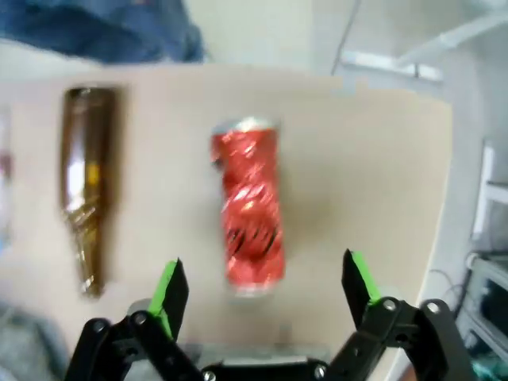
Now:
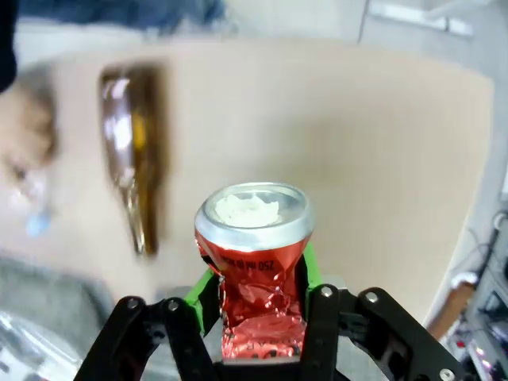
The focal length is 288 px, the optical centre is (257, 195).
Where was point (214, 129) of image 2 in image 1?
[166, 162]
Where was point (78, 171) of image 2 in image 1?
[31, 199]
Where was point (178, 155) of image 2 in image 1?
[128, 188]
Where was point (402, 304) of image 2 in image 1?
hidden
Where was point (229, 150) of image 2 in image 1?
[181, 184]
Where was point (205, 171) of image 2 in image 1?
[156, 207]
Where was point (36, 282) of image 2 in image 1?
out of view
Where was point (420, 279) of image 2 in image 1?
hidden
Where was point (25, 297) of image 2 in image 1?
out of view
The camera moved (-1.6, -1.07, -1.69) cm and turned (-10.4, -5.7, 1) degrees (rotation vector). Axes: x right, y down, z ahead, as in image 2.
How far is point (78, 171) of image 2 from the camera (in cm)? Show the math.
Match in image 1: (31, 199)
Lens distortion: too large to triangulate
Depth by eye: about 26.9 cm
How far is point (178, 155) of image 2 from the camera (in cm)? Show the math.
Match in image 1: (128, 188)
Lens distortion: too large to triangulate
Depth by eye: about 25.6 cm
